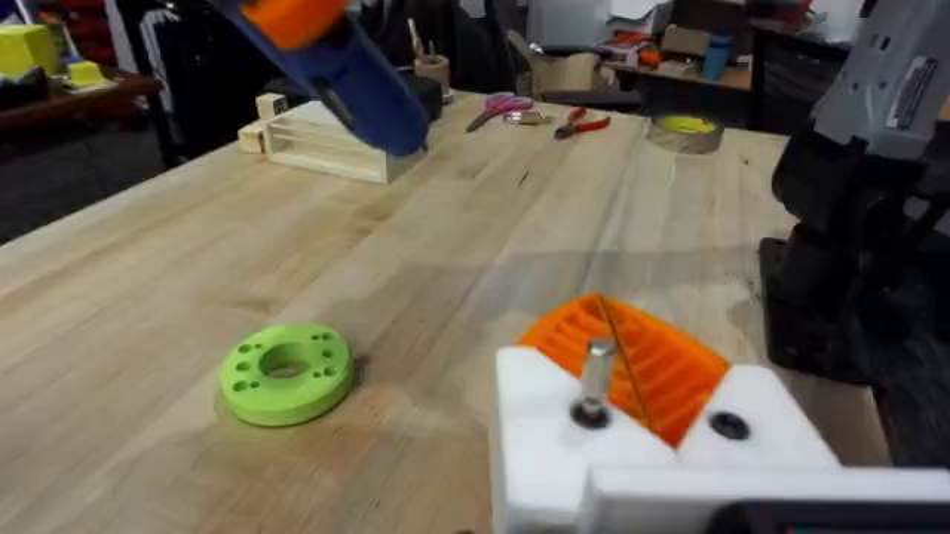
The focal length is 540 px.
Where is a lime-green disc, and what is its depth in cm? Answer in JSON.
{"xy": [288, 365], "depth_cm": 39.6}
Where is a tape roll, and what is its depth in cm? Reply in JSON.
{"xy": [688, 134], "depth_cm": 77.2}
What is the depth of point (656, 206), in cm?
63.5
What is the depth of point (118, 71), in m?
1.490
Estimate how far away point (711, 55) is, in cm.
202.8
